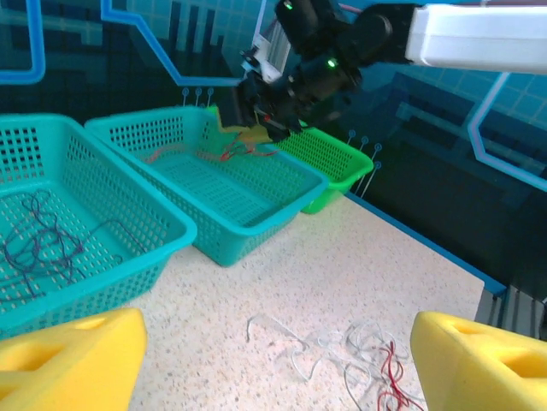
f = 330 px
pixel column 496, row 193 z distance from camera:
66.3 cm
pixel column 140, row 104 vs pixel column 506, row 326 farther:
pixel column 140, row 104
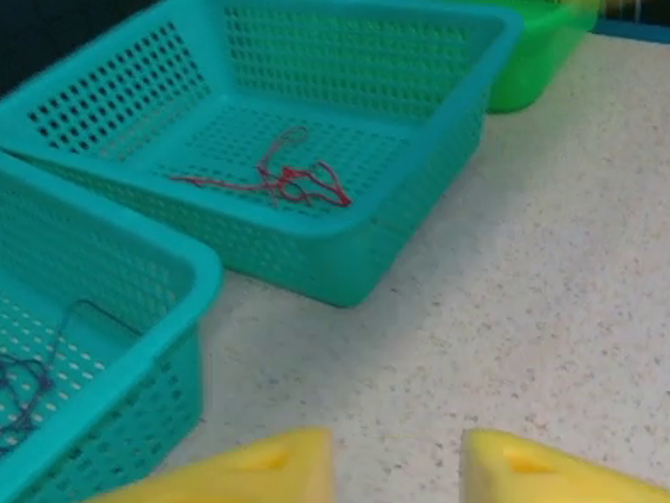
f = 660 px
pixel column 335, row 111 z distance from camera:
60.0 cm
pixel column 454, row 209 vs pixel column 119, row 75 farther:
pixel column 119, row 75
